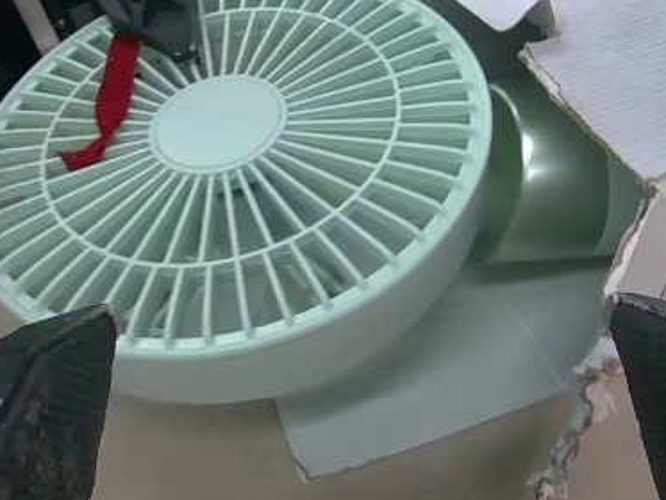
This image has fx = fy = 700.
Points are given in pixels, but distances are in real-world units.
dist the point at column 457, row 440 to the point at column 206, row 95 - 12.0 cm
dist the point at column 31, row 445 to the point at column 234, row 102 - 13.6 cm
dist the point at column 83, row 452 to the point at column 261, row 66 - 14.0 cm
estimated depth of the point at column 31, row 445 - 6.8 cm
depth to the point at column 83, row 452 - 8.2 cm
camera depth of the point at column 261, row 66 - 20.0 cm
